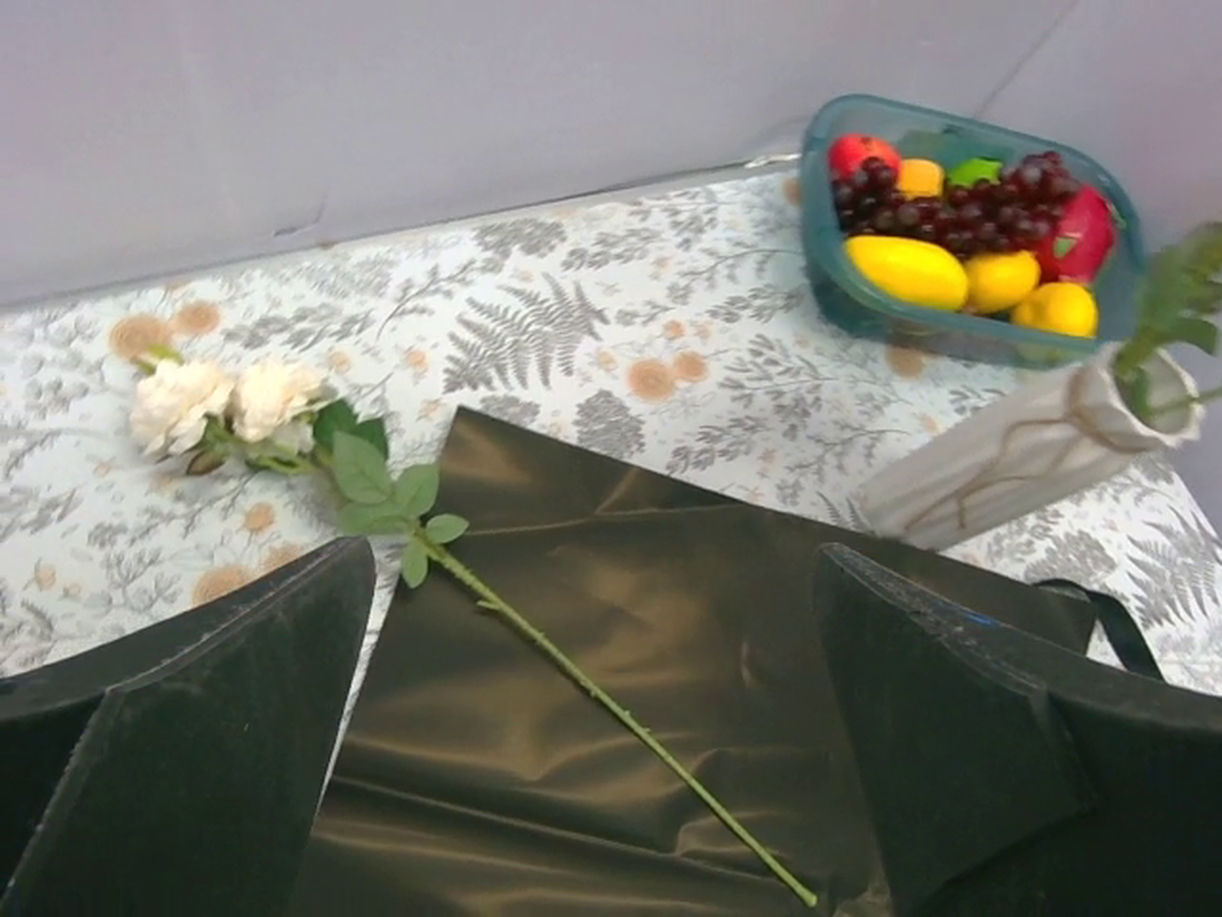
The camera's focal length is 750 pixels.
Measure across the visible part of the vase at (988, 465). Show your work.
Actual span ~ 24.3 cm
Edges: (867, 521), (1188, 374)
Span in pixels = sqrt((1188 - 867)**2 + (521 - 374)**2) = 353 px
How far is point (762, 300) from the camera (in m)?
0.696
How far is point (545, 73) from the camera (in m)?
0.559
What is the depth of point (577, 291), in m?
0.647
